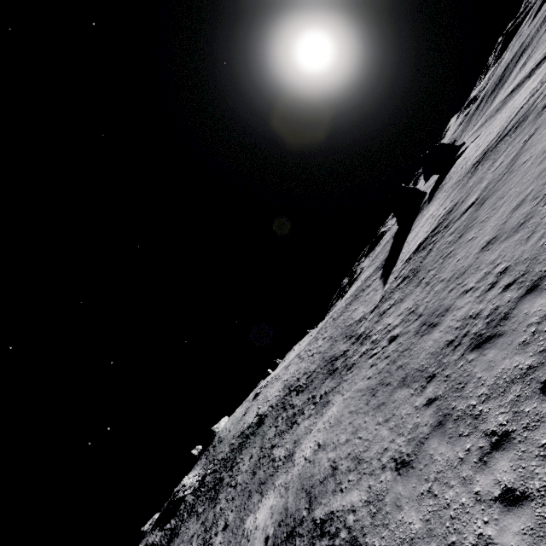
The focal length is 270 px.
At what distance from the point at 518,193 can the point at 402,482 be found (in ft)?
39.9

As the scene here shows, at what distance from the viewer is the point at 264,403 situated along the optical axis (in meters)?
47.9

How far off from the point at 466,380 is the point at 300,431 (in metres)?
18.5

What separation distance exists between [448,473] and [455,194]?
2542 centimetres

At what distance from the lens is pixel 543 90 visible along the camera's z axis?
18.5 m

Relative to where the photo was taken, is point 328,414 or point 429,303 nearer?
point 429,303

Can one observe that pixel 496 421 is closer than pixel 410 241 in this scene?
Yes

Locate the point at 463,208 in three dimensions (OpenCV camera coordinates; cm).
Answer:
(1315, -444, 1883)

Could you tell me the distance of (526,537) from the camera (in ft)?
12.2

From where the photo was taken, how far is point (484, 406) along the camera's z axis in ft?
19.6

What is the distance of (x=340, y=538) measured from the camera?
26.4 ft

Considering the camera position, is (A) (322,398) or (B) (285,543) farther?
(A) (322,398)

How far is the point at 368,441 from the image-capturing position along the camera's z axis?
10531 millimetres

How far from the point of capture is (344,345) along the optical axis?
2889 centimetres

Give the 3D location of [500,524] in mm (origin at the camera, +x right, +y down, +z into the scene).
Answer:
(3461, 3825, 4156)

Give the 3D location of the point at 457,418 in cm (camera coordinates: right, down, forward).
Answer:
(446, 351, 659)

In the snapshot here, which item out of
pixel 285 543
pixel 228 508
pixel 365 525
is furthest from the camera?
pixel 228 508

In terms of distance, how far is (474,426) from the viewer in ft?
19.4

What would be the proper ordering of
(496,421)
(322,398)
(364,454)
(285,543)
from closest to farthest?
(496,421) → (364,454) → (285,543) → (322,398)

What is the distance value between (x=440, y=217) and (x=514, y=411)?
909 inches

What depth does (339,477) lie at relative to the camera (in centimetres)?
1073

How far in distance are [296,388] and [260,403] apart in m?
19.9

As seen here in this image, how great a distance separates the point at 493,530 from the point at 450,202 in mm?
25864
